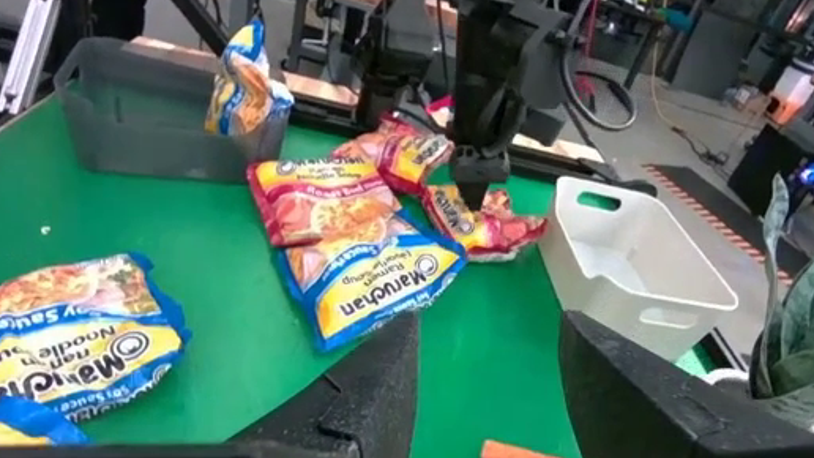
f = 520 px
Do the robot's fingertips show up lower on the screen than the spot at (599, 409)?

no

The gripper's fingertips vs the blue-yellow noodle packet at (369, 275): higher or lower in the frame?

lower

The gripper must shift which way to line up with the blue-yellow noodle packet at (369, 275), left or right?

left

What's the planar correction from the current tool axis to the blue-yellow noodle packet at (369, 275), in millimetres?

78 left, 107 down

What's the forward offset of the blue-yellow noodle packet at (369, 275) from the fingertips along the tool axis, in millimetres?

292

